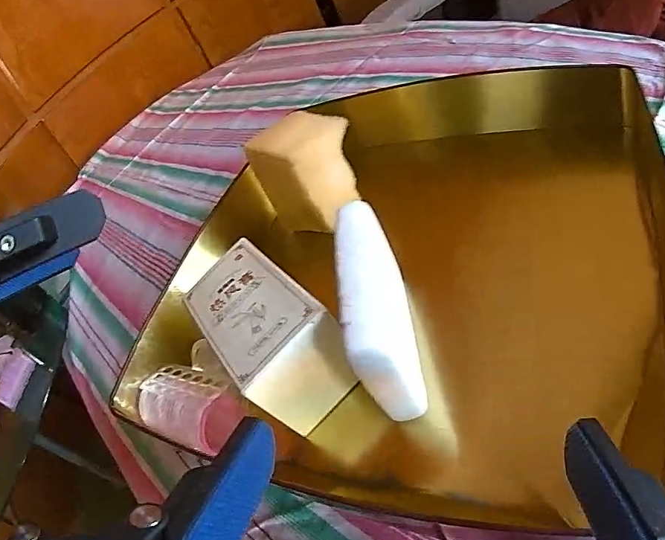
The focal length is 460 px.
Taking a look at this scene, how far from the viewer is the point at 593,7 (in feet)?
1.43

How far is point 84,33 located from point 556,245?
955 mm

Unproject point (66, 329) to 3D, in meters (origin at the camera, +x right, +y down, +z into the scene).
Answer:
(-0.305, 0.060, 0.453)

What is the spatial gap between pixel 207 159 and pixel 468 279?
0.39m

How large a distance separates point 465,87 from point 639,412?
0.24 m

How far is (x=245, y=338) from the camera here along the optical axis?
0.21 m

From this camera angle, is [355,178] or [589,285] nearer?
[589,285]

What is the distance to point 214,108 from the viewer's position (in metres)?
0.66

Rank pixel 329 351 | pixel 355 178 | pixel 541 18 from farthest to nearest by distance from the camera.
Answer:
pixel 541 18
pixel 355 178
pixel 329 351

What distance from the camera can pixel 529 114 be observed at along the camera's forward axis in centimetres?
29.4

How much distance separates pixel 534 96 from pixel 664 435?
23.6 cm

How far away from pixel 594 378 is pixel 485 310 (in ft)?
0.23

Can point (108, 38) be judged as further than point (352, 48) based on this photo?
Yes

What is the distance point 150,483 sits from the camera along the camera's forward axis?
0.26 metres

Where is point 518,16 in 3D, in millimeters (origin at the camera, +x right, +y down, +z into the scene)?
(393, -590, 869)

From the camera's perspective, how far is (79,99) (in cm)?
79.3

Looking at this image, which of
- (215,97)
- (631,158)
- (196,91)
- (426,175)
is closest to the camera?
(631,158)

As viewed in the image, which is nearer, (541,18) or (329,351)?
(329,351)

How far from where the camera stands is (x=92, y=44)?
772mm

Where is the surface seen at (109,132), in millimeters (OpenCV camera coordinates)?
(-484, -292, 866)

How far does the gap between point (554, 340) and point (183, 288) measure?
0.22m

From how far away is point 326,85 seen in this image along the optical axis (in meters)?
0.52

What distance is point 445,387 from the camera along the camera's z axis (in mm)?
210
